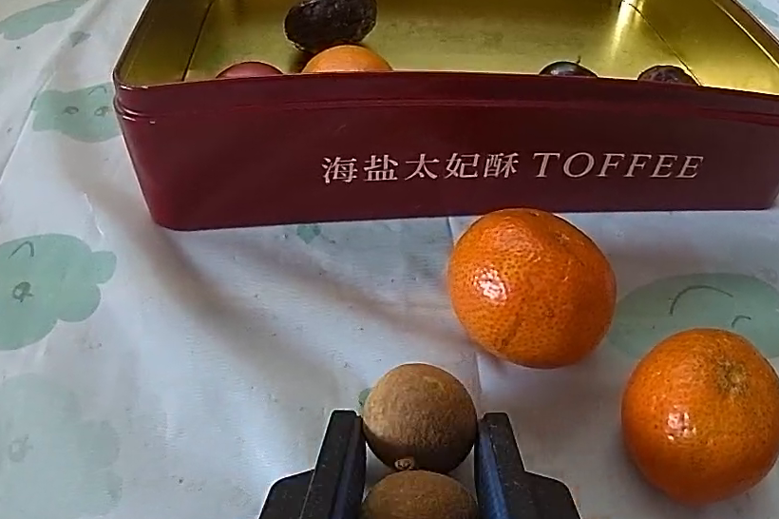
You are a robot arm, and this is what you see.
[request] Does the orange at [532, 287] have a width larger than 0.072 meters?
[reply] No
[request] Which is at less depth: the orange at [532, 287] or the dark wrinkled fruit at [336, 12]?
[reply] The orange
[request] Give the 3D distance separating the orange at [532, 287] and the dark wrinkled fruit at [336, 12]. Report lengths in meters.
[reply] Approx. 0.148 meters
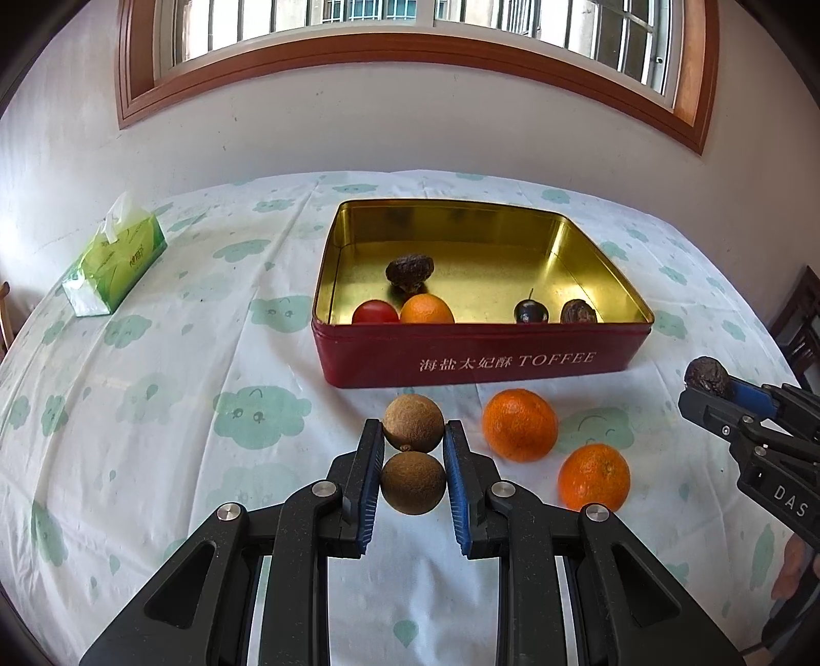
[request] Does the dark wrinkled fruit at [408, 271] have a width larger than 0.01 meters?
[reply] Yes
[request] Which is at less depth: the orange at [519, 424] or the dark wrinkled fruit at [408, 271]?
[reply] The orange
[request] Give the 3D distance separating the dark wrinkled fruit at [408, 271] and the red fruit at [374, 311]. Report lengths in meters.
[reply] Approx. 0.056 meters
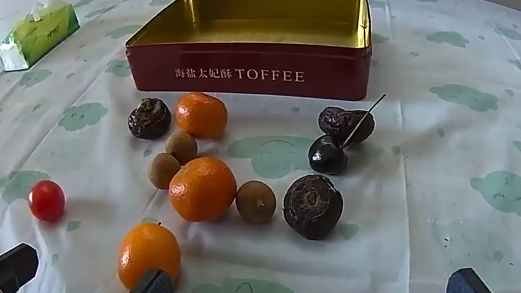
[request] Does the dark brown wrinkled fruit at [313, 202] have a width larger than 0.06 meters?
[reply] No
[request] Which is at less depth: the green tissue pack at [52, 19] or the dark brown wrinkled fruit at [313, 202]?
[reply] The dark brown wrinkled fruit
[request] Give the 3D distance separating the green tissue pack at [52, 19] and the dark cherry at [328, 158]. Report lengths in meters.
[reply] Approx. 0.533 meters
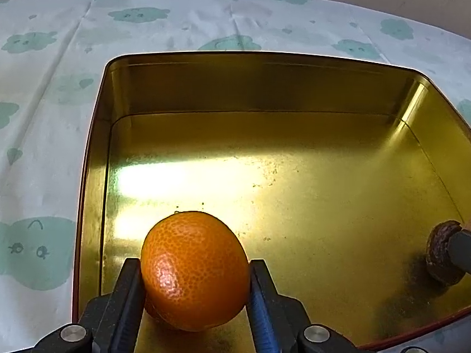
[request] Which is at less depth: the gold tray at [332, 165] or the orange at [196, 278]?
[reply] The orange
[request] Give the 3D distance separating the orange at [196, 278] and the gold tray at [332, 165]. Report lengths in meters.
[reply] Approx. 0.153 meters
